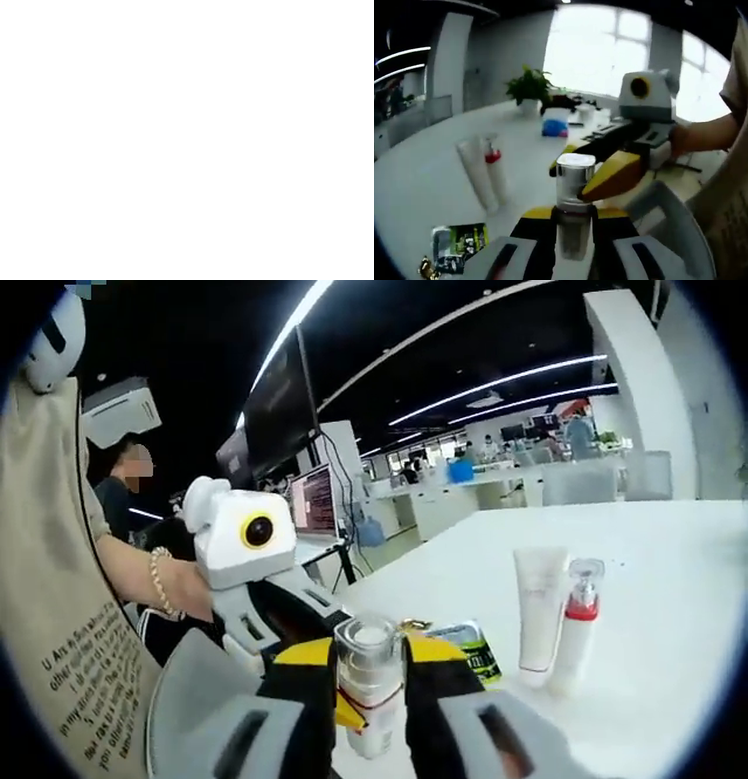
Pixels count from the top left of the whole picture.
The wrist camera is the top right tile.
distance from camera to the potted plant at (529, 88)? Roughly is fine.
Looks like 868 millimetres.
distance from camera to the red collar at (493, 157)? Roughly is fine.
Looks like 246 millimetres.
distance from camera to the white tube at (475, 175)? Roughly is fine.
Looks like 200 millimetres.
